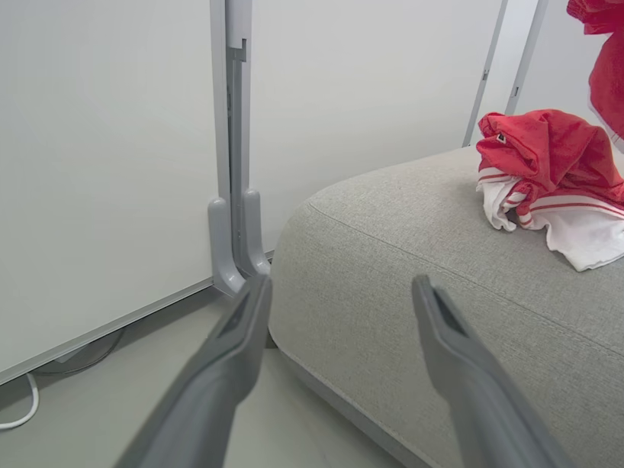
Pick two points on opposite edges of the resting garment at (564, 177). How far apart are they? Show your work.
Real size ≈ 11.3 cm
Edges: (538, 230), (590, 125)
Apparent size = √((590 − 538)² + (230 − 125)²) = 117 px
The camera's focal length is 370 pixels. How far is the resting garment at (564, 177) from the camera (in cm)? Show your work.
Distance from the camera = focal length × real size / apparent size = 370 × 11.3 / 117 = 35.7 cm
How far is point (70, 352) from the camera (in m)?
0.613
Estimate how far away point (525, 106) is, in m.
1.301
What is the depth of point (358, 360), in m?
0.436
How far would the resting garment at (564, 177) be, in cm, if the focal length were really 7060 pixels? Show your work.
Distance from the camera = focal length × real size / apparent size = 7060 × 11.3 / 117 = 681.9 cm
